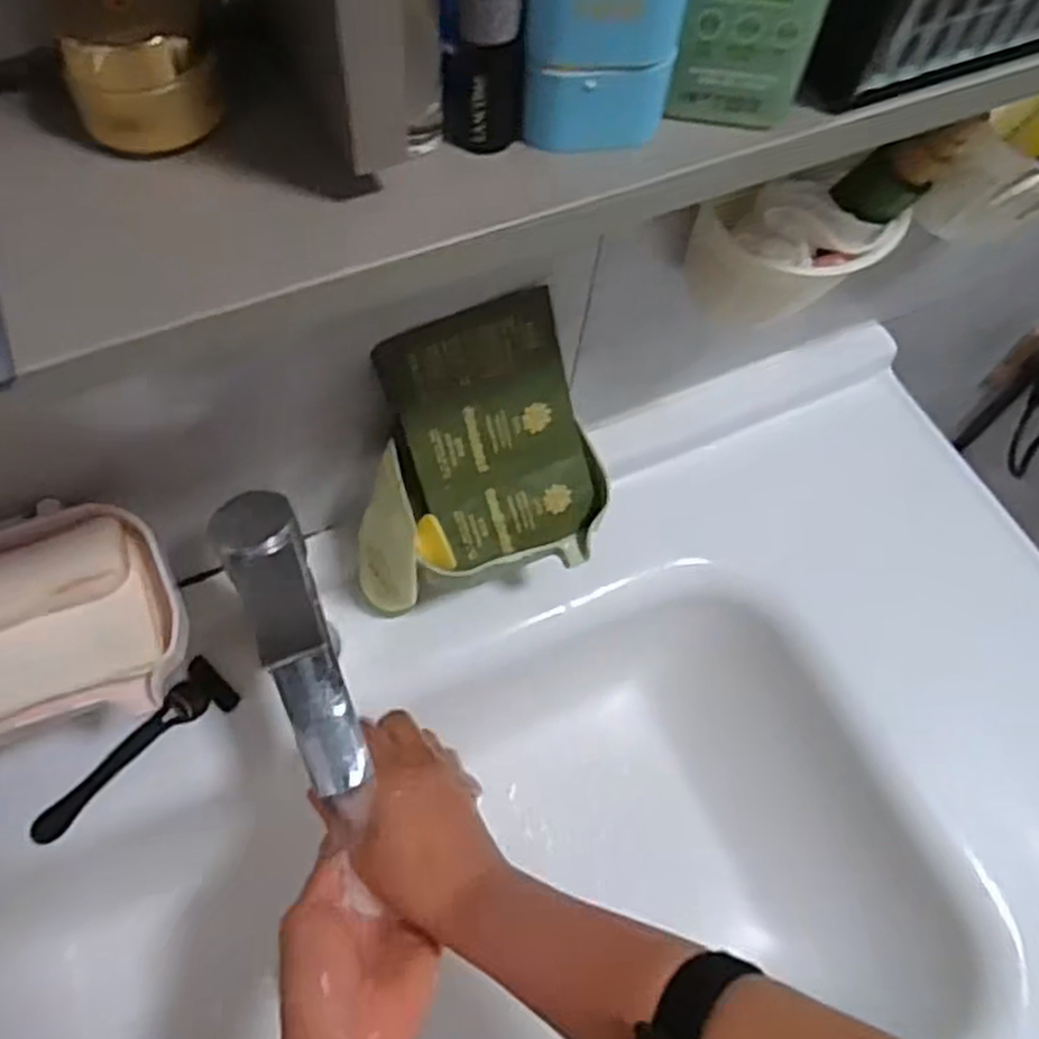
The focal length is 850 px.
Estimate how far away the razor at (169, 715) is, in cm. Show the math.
Opposite edges: (216, 669), (40, 845)
True size across the line of sight ≈ 15.4 cm
Size in pixels = √((216 − 40)² + (845 − 669)²) = 249 px
Depth = focal length × true size ÷ size in pixels = 850 × 15.4 ÷ 249 = 52.6 cm
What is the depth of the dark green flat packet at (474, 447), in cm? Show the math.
Opposite edges: (462, 310), (535, 552)
True size across the line of sight ≈ 14.4 cm
Size in pixels = √((535 − 462)² + (552 − 310)²) = 253 px
Depth = focal length × true size ÷ size in pixels = 850 × 14.4 ÷ 253 = 48.4 cm
